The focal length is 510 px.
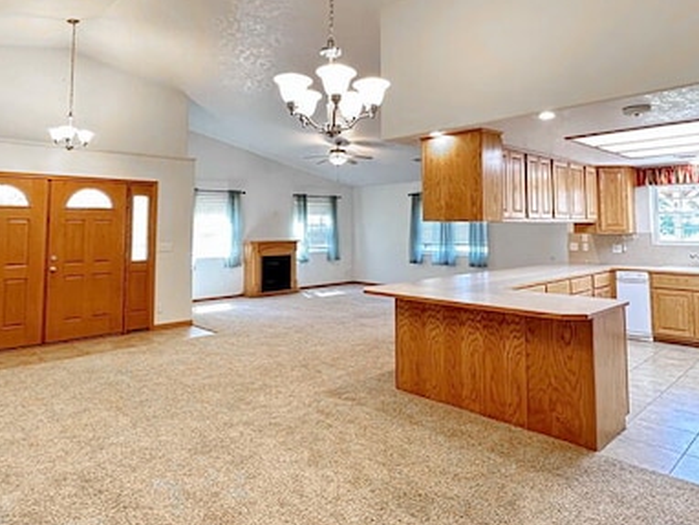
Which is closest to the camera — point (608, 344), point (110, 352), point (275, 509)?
point (275, 509)

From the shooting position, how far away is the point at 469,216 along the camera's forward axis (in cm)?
420

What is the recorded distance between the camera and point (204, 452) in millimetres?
3375

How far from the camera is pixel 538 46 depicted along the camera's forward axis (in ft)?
10.8

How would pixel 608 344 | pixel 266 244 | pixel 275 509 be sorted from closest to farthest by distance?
pixel 275 509, pixel 608 344, pixel 266 244

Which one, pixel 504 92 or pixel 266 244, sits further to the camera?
pixel 266 244

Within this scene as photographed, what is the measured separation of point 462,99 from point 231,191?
7.15m

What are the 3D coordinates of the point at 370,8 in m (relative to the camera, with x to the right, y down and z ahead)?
(0.19, -2.28, 4.29)

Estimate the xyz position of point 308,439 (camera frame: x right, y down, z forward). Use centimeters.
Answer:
(-26, 112, 351)

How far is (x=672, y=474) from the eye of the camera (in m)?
2.98

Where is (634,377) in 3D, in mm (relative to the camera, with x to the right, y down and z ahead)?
(2599, 1019, 4754)

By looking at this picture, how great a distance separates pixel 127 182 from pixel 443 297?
16.1ft

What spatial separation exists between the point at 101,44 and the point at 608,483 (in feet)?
21.4

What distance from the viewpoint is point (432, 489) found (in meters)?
2.84

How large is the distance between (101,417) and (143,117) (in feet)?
14.4

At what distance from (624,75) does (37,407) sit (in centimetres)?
488

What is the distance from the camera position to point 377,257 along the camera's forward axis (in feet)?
39.1

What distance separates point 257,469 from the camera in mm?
3133

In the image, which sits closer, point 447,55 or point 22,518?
point 22,518

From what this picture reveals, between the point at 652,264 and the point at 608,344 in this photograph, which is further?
the point at 652,264

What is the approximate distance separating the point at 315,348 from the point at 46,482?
324 centimetres

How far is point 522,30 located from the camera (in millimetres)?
3370

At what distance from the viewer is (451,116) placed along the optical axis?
3928mm
